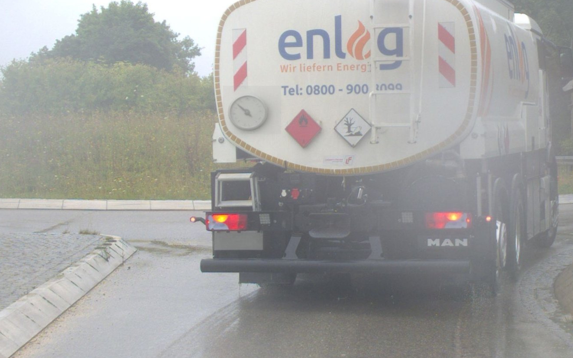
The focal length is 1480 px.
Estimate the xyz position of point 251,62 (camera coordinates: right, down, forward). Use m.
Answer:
(-0.31, -1.01, 13.03)

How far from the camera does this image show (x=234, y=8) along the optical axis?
13068 mm

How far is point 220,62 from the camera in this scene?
13108 mm

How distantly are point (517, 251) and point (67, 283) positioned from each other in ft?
13.2

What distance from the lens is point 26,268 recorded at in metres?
14.7

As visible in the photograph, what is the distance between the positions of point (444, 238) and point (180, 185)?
2.37 meters

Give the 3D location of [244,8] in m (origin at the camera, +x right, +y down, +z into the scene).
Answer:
(-0.37, -1.49, 13.08)

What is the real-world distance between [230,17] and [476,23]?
7.07 feet

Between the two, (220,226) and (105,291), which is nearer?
(220,226)

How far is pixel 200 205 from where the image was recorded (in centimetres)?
1296

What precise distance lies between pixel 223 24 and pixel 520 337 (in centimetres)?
377

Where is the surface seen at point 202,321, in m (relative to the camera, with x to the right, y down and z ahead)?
(-0.72, 1.21, 12.70)

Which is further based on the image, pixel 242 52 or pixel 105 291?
pixel 105 291

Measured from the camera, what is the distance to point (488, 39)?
12602 millimetres

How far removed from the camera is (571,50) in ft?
40.7

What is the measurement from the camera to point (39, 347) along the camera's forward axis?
10622mm

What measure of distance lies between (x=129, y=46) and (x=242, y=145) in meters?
1.30

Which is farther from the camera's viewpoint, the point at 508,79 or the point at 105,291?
the point at 105,291

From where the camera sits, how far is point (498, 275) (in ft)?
40.9

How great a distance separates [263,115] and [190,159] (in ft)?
2.46

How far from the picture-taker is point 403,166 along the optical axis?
12.7 metres
